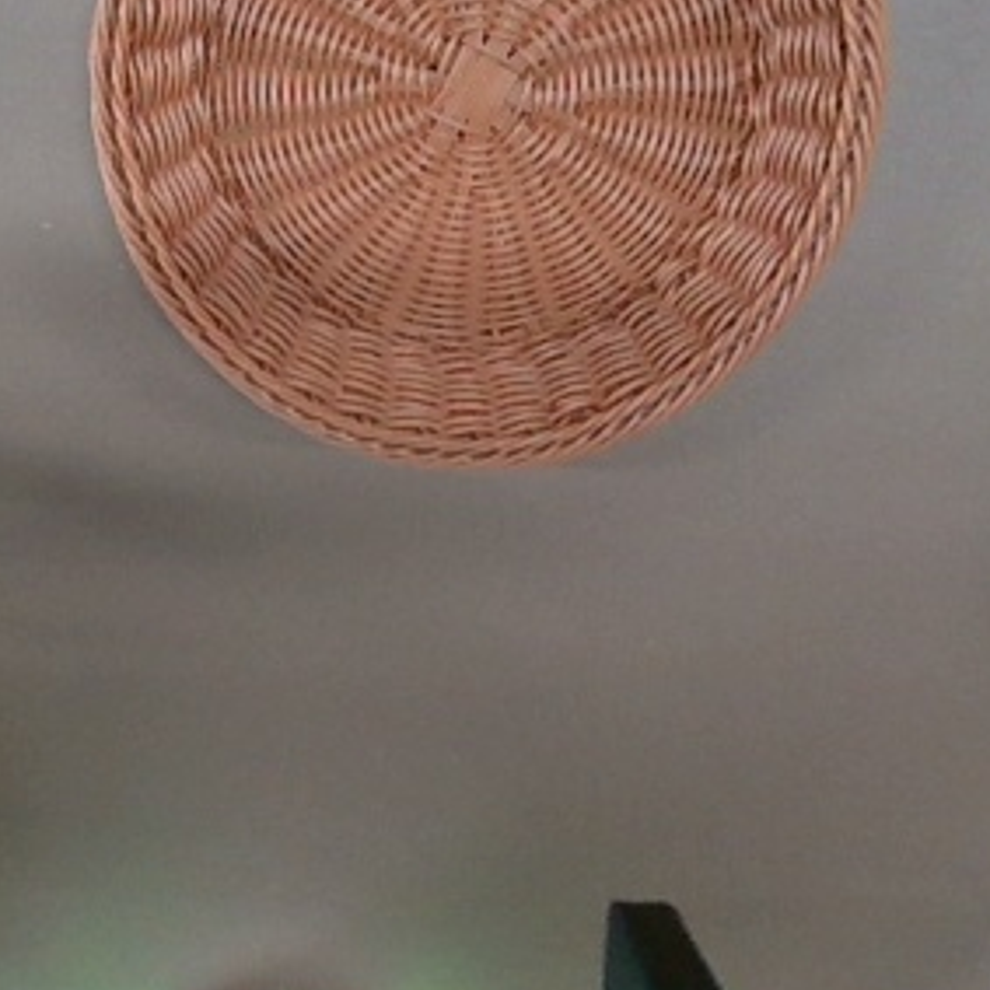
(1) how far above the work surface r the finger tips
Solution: about 44.9 centimetres
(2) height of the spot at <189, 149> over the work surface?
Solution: about 2.6 centimetres
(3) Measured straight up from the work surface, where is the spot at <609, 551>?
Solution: about 0.0 centimetres
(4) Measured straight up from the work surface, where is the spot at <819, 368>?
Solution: about 0.0 centimetres
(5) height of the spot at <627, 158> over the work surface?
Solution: about 1.5 centimetres
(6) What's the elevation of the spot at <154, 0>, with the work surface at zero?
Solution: about 4.4 centimetres
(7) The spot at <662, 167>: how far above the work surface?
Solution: about 1.6 centimetres
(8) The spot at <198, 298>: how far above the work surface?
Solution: about 5.0 centimetres
